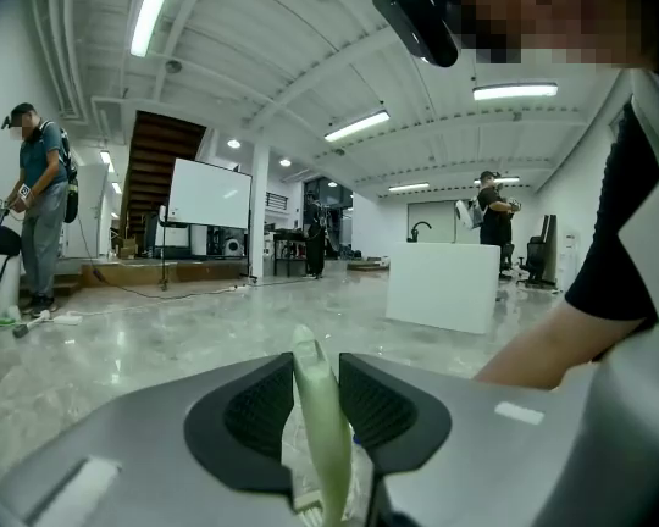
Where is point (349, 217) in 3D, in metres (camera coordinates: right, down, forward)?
(0.793, -1.785, 7.047)

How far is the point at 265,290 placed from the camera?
2036 millimetres

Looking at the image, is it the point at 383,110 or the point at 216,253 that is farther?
the point at 216,253

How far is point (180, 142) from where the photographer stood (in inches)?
94.39

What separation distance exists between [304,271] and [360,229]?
370.2cm

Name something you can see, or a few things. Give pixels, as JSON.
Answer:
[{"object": "toilet brush", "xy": [322, 449]}]

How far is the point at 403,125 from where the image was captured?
274.0 centimetres

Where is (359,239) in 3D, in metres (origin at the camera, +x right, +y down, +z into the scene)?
(1.130, -0.899, 6.871)

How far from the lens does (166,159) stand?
2431 millimetres

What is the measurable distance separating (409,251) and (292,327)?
0.916 meters

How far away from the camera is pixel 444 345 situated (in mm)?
858

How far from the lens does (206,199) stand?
2103 mm

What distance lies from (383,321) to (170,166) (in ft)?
14.551

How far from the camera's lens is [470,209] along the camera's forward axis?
1.976 metres

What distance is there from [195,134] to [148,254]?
2619 mm

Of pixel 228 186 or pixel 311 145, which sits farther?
pixel 311 145

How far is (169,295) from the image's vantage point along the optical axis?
140.3 centimetres

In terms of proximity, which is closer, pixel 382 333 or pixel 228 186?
pixel 382 333
